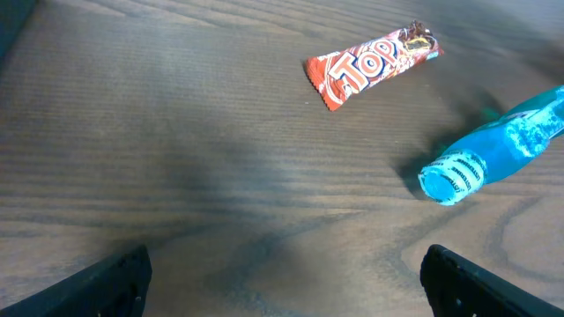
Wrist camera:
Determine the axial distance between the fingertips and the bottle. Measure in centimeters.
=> About 12.4 centimeters, forward only.
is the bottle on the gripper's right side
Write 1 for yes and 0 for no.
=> 1
